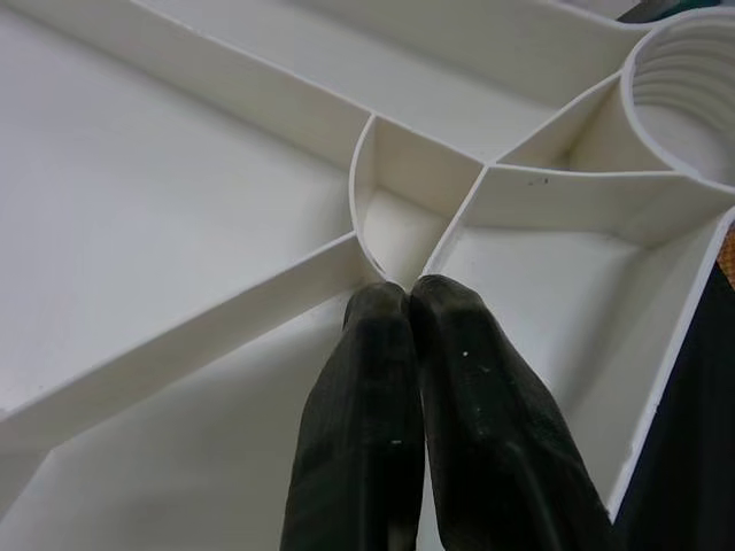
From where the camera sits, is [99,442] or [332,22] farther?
[332,22]

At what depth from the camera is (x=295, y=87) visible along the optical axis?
0.133 metres

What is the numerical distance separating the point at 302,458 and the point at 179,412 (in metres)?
0.070

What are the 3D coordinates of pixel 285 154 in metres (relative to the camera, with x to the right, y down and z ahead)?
(-0.027, -0.038, 0.144)

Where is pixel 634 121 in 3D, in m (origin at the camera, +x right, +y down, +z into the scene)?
(0.067, -0.039, 0.118)

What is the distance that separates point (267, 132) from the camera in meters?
0.147

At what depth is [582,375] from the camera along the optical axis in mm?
115

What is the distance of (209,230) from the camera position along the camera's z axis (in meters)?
0.135

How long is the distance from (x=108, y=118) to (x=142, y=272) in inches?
2.43

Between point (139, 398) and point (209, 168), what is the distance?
7.1cm

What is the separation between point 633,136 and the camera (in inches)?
4.60

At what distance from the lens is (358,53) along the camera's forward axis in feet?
0.520

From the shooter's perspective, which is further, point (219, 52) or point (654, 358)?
point (219, 52)

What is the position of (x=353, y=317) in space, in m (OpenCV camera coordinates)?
(-0.003, 0.007, 0.080)

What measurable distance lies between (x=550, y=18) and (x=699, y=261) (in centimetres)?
7.8

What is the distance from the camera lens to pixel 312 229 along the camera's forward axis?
133 millimetres

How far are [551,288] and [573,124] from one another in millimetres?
46

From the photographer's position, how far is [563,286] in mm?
124

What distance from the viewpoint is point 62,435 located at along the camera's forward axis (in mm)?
114

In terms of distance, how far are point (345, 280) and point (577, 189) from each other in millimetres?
63
